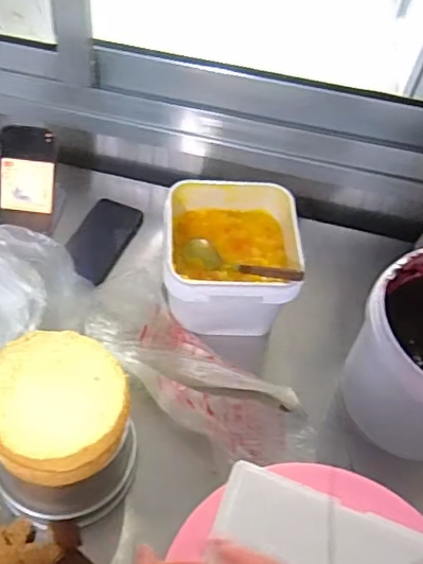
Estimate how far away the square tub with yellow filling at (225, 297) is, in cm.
80.5
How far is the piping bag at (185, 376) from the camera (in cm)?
75.3
